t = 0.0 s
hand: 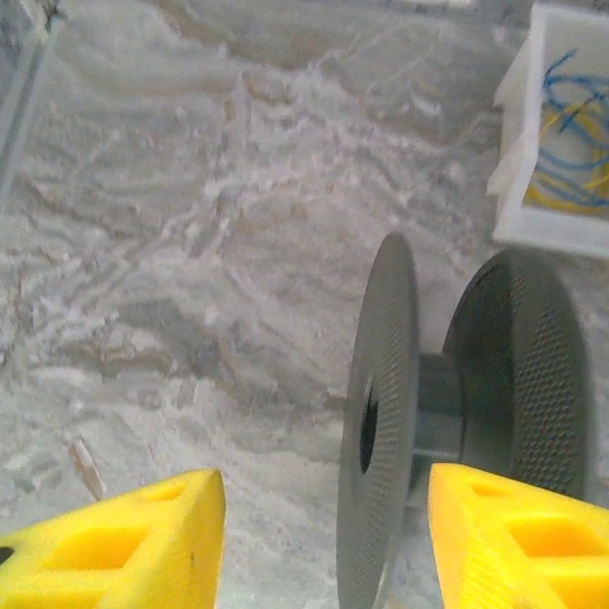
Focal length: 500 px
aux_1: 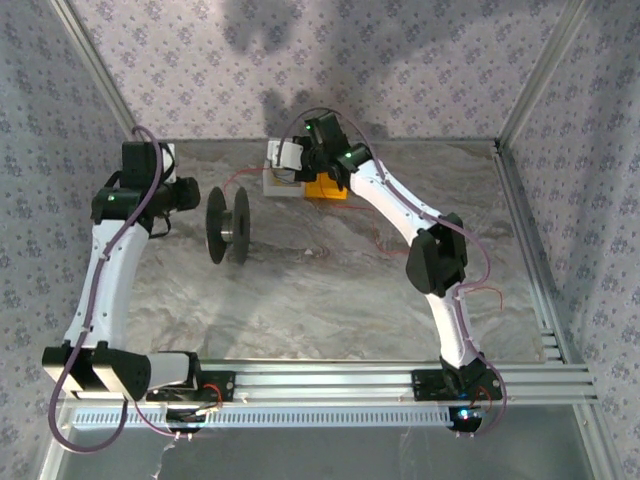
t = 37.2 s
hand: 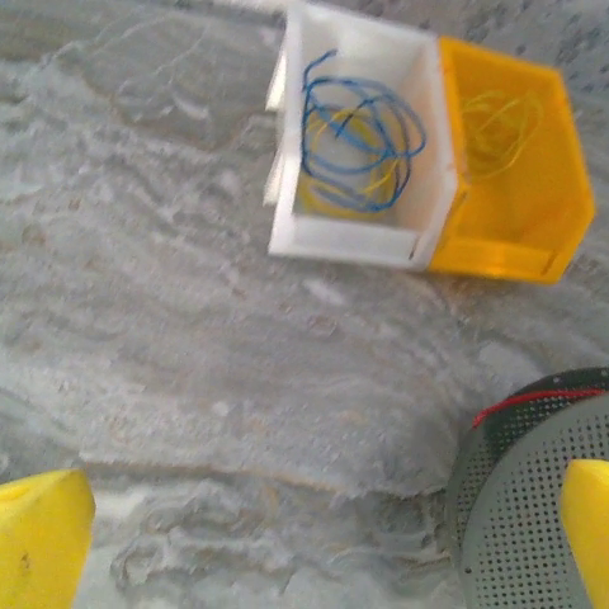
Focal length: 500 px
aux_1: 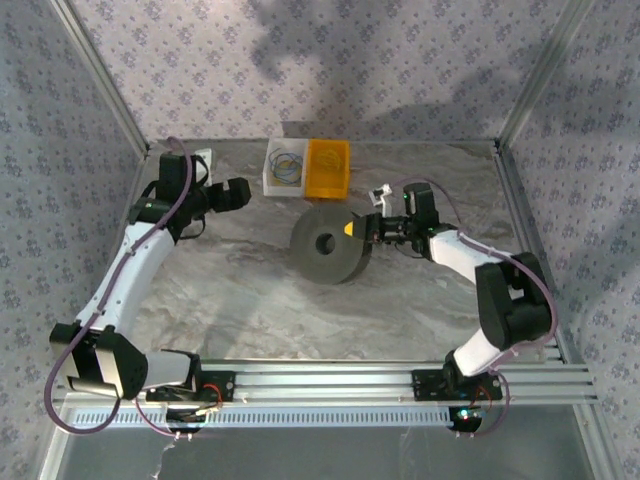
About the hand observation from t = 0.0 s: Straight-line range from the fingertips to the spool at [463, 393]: 17.6 cm.
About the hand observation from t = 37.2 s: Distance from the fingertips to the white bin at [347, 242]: 27.0 cm.
